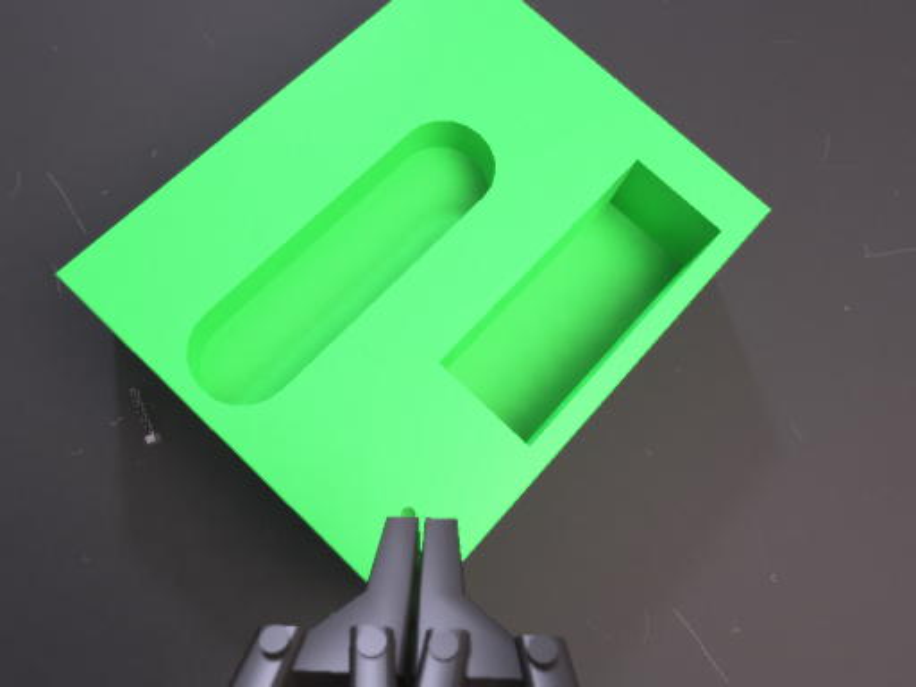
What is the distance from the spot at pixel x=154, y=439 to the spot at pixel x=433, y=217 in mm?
118 mm
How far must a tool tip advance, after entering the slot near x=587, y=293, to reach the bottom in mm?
31 mm
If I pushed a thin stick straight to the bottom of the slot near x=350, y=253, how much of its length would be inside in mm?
16 mm
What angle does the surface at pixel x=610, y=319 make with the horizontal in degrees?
0°
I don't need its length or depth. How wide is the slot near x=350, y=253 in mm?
32 mm
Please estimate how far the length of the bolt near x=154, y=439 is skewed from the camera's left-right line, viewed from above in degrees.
65°
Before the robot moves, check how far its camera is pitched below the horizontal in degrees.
73°
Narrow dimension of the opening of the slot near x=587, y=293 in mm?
36 mm
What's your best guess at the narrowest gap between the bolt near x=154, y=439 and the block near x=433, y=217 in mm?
9 mm
